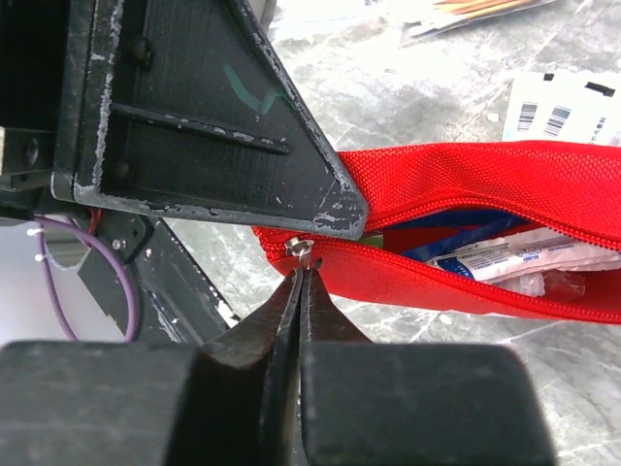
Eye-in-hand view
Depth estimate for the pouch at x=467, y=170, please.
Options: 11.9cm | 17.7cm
11.9cm
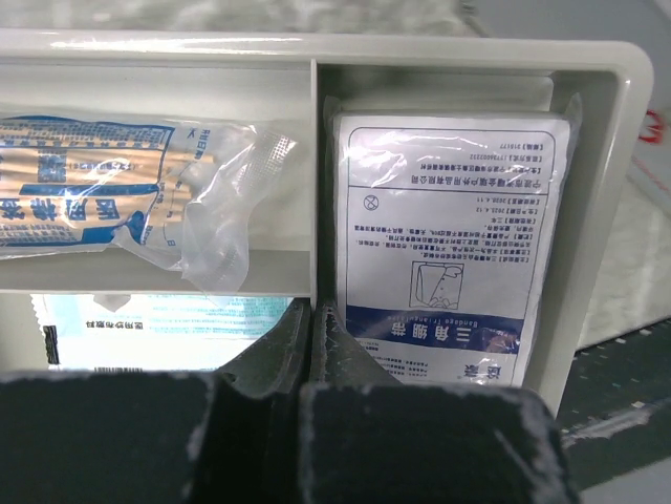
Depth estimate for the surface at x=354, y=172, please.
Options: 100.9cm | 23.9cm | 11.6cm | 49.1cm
11.6cm
